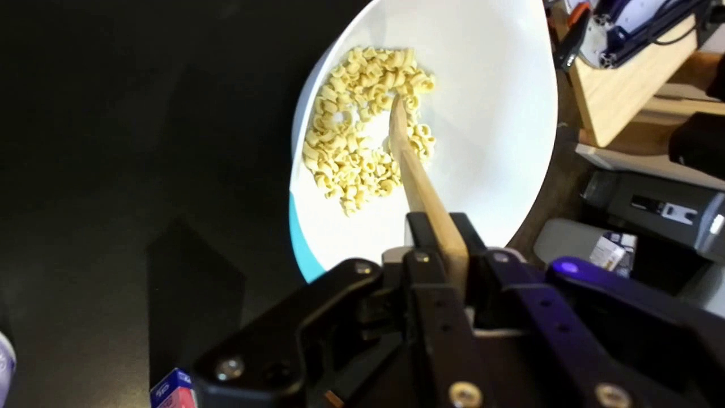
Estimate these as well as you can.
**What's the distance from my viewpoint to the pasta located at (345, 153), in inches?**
18.6 inches from the camera.

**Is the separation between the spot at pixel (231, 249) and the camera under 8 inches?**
No

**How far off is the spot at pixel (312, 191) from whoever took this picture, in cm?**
The depth is 43.9 centimeters.

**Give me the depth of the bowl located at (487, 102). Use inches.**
I'd say 18.1 inches.

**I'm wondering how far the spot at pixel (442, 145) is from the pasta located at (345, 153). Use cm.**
About 12.6 centimeters apart.

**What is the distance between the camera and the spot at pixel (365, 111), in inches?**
It's 18.6 inches away.

